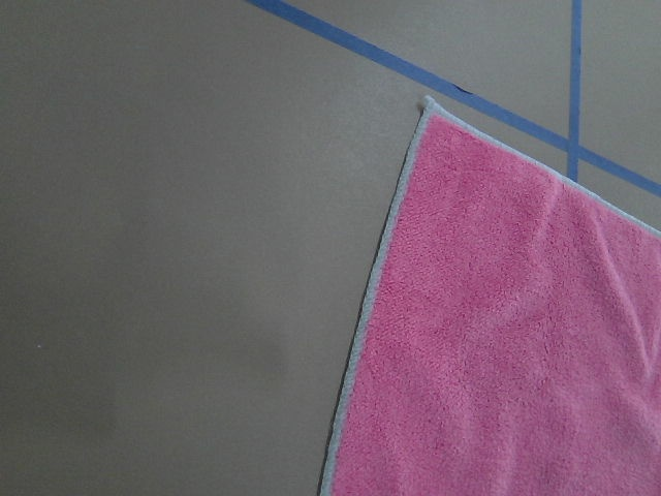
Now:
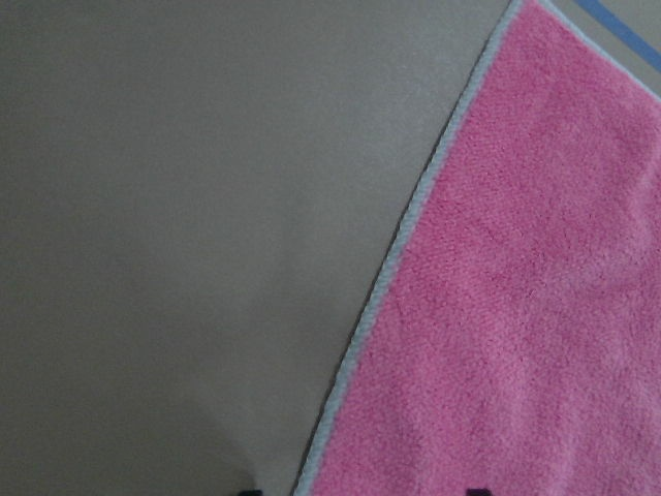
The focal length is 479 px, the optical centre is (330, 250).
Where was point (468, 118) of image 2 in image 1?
[400, 218]
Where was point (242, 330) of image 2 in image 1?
[262, 406]
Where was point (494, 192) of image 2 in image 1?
[426, 268]
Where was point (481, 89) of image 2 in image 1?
[406, 194]
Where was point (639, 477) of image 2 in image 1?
[568, 458]
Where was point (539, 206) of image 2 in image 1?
[462, 271]
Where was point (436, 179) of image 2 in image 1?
[383, 268]
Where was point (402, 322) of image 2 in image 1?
[374, 378]
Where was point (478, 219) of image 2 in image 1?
[418, 291]
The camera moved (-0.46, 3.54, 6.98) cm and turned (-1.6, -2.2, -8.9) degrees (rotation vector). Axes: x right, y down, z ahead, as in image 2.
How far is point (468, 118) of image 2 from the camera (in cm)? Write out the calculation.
Same point in image 1: (400, 218)
Lens distortion: small
Without the rotation = (400, 218) rotated by (1.6, 2.2, 8.9) degrees = (424, 217)
Shift in y = 217 - 118 = 99 px
Pixels from centre = 217 - 250 = -33 px
Depth = (focal length * move down - pixels from centre * move ahead) / shift = (479 * 3.54 - (-33) * 6.98) / 99 = (1695.66 - (-230.34)) / 99 = 1926 / 99 = 19.5 cm
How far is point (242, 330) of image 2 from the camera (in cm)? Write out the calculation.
Same point in image 1: (262, 406)
Lens distortion: small
Without the rotation = (262, 406) rotated by (1.6, 2.2, 8.9) degrees = (259, 380)
Shift in y = 380 - 330 = 50 px
Pixels from centre = 380 - 250 = 130 px
Depth = (focal length * move down - pixels from centre * move ahead) / shift = (479 * 3.54 - 130 * 6.98) / 50 = (1695.66 - 907.4) / 50 = 788.26 / 50 = 15.8 cm
